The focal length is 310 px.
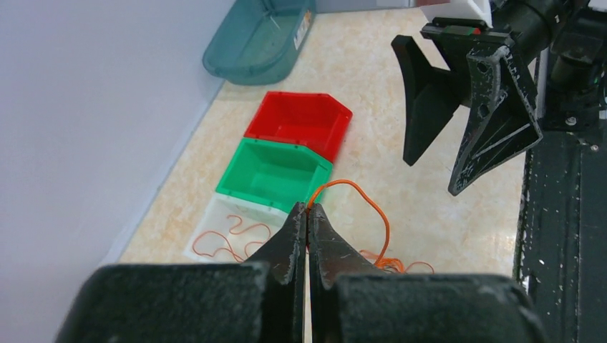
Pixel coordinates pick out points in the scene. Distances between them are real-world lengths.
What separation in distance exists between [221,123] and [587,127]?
0.710m

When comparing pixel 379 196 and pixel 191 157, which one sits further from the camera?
pixel 191 157

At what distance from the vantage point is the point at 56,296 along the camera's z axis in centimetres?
59.5

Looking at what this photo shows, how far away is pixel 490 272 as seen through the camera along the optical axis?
0.429 m

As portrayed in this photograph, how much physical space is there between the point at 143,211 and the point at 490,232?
0.695 metres

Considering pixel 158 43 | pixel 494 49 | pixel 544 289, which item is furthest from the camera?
pixel 158 43

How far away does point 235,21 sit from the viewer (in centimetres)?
86.8

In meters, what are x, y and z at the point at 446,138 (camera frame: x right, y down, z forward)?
(0.245, -0.058, 0.549)

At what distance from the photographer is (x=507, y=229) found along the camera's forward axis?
44.7 cm

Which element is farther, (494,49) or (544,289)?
(544,289)

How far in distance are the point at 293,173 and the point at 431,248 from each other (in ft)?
0.933

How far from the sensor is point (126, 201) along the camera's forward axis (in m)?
0.687

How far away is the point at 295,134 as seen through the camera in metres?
0.668

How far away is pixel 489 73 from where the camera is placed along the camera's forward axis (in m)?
0.200

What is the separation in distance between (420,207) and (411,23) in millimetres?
461

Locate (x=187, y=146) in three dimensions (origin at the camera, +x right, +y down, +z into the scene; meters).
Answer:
(-0.300, -0.061, 0.766)

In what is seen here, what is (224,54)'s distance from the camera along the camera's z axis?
2.732 feet
